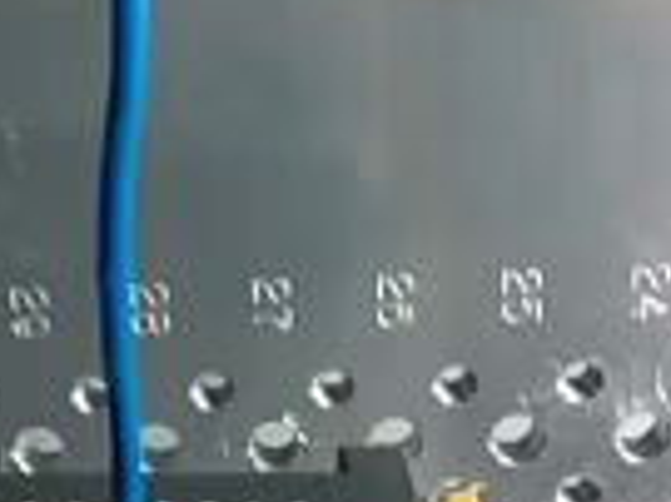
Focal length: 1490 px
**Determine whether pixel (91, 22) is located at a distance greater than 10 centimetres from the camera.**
Yep

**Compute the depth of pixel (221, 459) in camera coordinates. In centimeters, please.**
25.0

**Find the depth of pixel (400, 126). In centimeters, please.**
23.8

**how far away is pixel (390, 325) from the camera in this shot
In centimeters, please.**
24.6

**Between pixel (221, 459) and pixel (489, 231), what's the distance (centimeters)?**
5.8

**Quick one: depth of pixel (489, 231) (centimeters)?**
24.3

